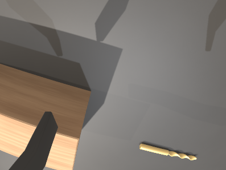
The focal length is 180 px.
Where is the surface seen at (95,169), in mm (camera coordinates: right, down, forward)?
(-23, 103, 200)

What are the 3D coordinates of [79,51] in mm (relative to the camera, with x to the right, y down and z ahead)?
(-23, -22, 117)

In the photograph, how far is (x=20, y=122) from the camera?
9.2 centimetres

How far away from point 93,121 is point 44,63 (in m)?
0.064

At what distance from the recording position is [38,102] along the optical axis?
0.108 metres

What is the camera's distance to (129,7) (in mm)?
98

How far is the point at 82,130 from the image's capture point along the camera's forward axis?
160mm

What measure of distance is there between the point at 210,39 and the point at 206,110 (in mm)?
66

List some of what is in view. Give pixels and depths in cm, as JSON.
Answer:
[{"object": "block", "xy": [18, 109], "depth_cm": 9.7}]

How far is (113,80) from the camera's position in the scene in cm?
12.8

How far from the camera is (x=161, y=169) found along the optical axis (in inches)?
7.67

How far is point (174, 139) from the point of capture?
0.161 meters

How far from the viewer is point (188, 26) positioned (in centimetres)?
10.1
